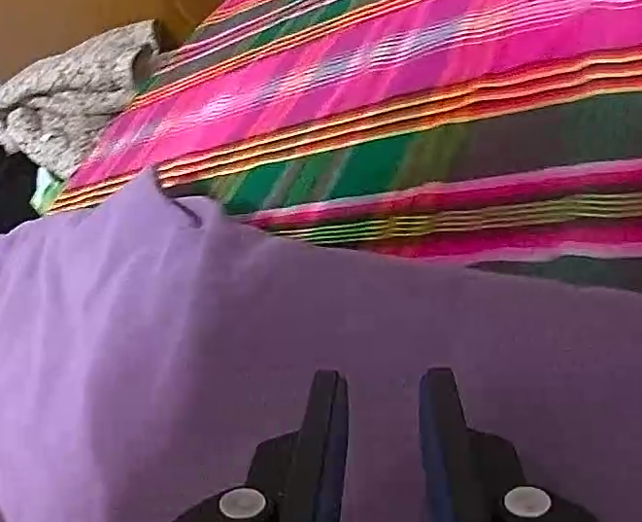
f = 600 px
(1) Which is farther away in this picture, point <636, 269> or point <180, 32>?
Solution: point <180, 32>
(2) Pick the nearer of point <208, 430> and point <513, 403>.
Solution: point <513, 403>
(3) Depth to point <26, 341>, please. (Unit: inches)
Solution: 13.3 in
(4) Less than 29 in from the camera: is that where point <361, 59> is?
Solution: yes
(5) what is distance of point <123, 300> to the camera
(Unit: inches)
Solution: 10.5 in
